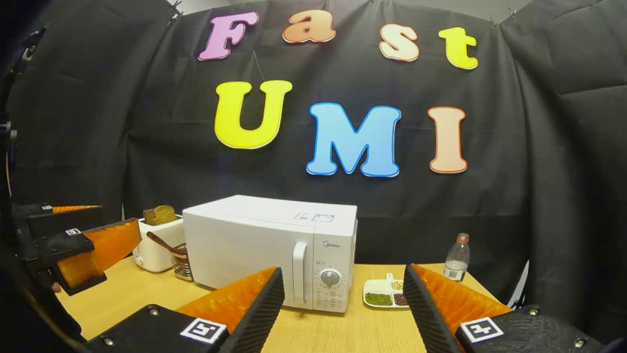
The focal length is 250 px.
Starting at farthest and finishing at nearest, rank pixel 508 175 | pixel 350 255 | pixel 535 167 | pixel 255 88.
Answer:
1. pixel 255 88
2. pixel 508 175
3. pixel 535 167
4. pixel 350 255

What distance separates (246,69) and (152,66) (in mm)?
610

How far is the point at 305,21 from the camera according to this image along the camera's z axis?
919 mm

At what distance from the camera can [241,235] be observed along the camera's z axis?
19.81 inches

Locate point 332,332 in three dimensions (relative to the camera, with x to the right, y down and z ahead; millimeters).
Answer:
(26, 373, 410)

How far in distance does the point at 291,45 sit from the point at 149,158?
0.869m

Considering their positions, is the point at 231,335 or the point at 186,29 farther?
the point at 186,29

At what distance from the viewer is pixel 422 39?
33.12 inches

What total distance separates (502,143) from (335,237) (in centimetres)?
80.7

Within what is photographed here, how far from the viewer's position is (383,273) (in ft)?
2.357

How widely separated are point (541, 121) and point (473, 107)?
303 millimetres

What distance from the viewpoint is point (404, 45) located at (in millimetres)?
852

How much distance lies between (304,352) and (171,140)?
1.027 meters

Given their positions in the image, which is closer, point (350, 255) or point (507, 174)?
point (350, 255)

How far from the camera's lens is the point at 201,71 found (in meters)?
0.954

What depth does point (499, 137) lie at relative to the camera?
0.747 metres

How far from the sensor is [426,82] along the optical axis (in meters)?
0.834

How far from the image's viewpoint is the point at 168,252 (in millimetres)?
612

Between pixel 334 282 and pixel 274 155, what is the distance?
1.994ft

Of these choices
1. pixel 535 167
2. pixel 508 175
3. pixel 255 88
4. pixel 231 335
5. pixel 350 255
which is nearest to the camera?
pixel 231 335

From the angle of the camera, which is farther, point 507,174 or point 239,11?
point 239,11

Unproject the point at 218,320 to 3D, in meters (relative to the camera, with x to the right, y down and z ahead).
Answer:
(-0.044, 0.071, 0.082)

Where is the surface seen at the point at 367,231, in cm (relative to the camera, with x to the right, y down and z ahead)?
(20.0, 23.8, 87.7)
